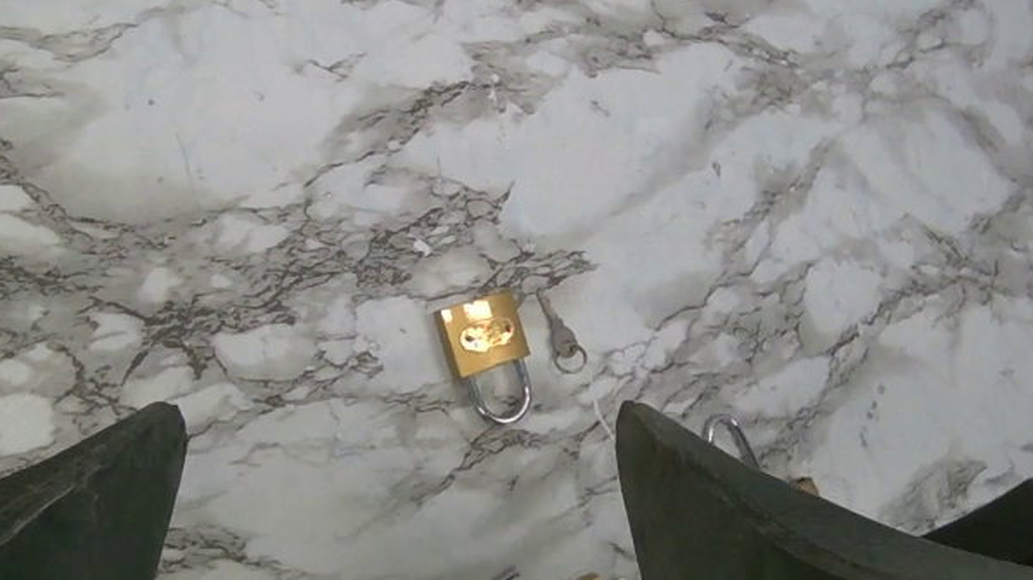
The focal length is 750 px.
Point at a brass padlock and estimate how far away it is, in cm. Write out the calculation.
Position in the image: (480, 328)
Opposite edges: (472, 301), (509, 424)
Size in pixels = sqrt((509 - 472)**2 + (424 - 301)**2) = 128 px
Physical size ~ 5.8 cm
Distance from the camera = focal length * physical size / size in pixels = 750 * 5.8 / 128 = 34.0 cm
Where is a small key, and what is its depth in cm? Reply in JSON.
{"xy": [566, 348], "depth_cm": 35.6}
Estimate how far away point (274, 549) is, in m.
0.291
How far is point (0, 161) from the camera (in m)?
0.272
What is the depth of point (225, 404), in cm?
29.1
